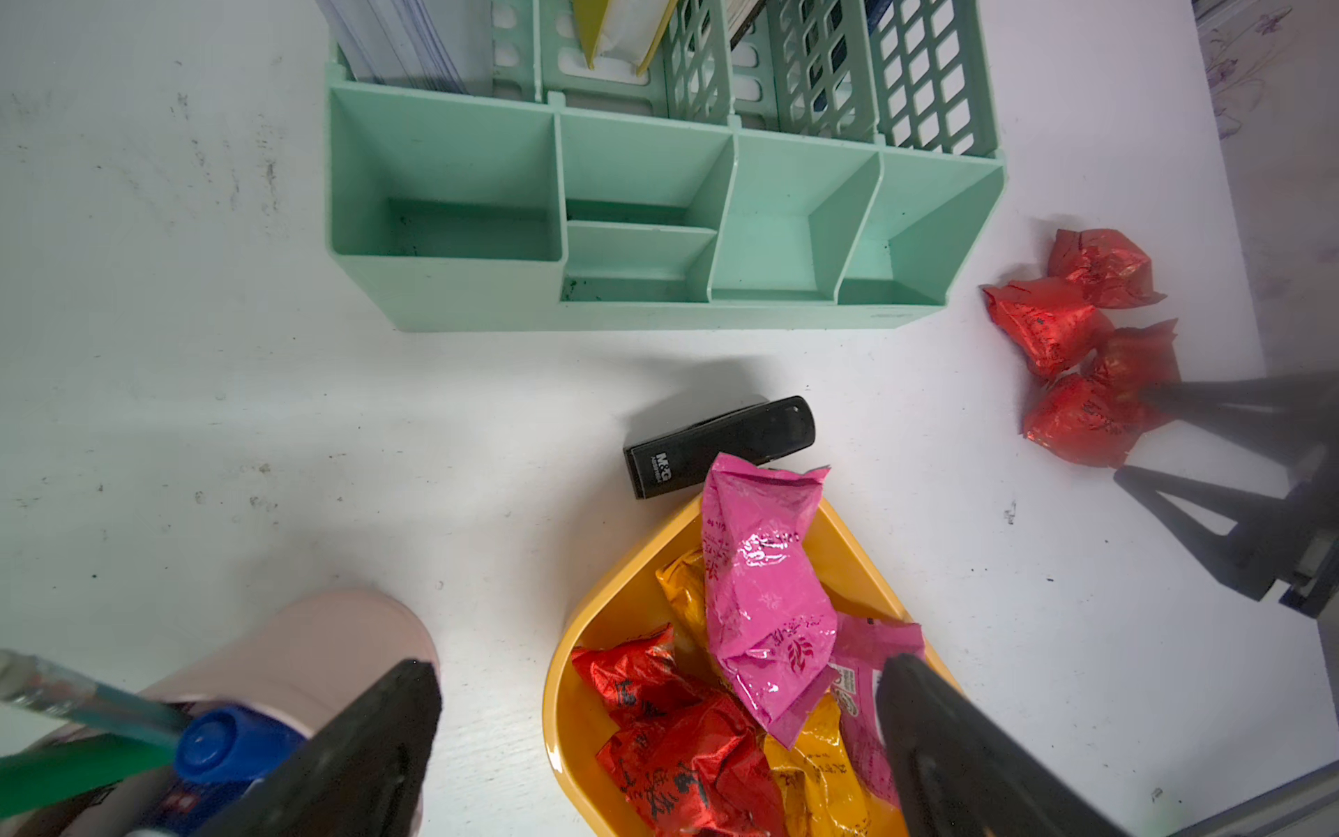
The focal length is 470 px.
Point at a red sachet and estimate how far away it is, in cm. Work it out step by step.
Pixel: (1043, 312)
Edge pixels: (1020, 281), (1081, 359)
Span in the image = √((1081 − 1020)² + (359 − 281)²) = 99 px
Actual span ≈ 7.0 cm
Depth = focal length × actual span ÷ span in the image = 470 × 7.0 ÷ 99 = 33.2 cm
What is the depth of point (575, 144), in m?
0.21
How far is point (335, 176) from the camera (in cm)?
17.1
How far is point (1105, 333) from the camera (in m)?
0.35
